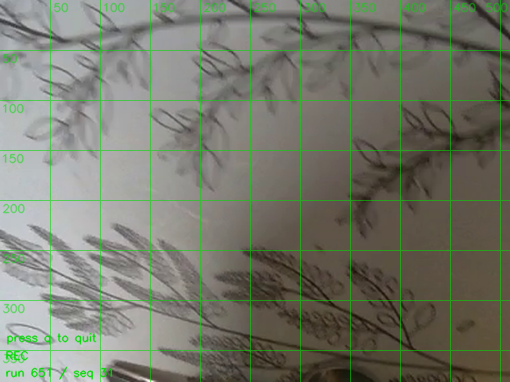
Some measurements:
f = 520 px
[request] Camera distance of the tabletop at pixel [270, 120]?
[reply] 0.083 m.
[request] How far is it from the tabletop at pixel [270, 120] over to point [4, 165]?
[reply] 0.054 m.
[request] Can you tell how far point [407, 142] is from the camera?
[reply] 0.077 m.
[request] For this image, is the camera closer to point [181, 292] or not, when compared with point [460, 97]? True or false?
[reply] False.
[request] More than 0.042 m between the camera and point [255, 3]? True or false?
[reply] True.
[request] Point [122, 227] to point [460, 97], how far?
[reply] 0.062 m.
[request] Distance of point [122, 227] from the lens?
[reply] 0.097 m.
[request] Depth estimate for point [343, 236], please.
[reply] 0.084 m.
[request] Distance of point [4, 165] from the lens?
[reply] 0.103 m.
